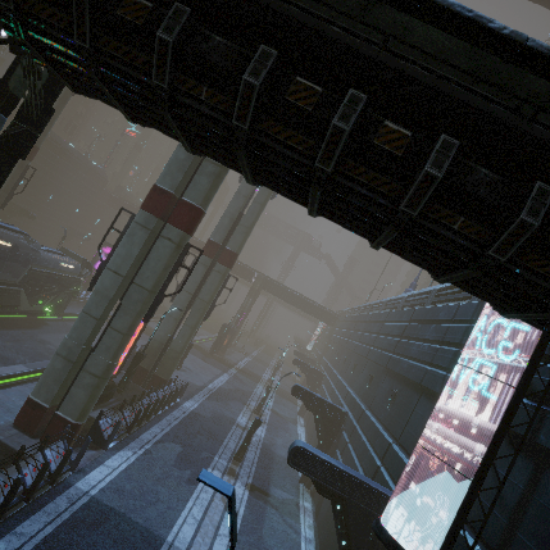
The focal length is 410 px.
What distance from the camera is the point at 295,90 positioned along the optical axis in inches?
218

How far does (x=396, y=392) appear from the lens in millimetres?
18316

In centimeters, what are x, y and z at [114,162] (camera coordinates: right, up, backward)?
(-3082, 2180, -8021)

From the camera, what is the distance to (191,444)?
70.7ft

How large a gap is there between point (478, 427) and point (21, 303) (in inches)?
1077

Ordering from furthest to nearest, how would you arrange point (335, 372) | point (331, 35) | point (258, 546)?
1. point (335, 372)
2. point (258, 546)
3. point (331, 35)

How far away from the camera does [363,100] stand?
5.33 meters

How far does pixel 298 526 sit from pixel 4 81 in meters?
19.8

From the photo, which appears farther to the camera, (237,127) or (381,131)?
(237,127)

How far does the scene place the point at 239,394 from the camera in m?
37.3

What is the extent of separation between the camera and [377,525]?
976cm

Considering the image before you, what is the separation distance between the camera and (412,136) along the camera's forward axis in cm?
537

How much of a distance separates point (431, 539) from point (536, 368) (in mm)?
4933

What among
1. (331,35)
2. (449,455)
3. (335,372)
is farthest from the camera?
(335,372)

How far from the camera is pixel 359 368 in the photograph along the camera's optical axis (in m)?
28.8

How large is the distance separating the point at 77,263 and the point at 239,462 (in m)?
19.6

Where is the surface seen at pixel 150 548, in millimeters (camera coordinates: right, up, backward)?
(-3789, -8354, -12667)

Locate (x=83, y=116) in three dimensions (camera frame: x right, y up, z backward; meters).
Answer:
(-29.49, 24.63, -64.51)

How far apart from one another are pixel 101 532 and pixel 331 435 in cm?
1460

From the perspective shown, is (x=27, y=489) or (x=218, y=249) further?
(x=218, y=249)

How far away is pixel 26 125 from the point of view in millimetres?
8802

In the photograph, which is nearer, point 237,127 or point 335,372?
point 237,127

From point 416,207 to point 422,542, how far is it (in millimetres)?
8985
